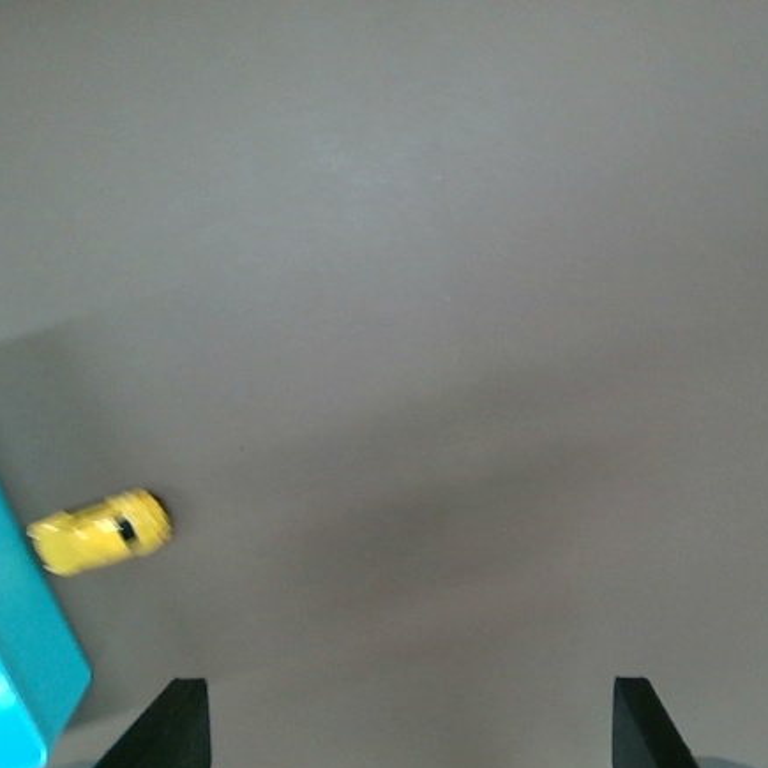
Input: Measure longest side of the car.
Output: About 10.2 cm.
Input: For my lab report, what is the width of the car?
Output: About 4.8 cm.
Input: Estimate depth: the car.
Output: About 53.6 cm.
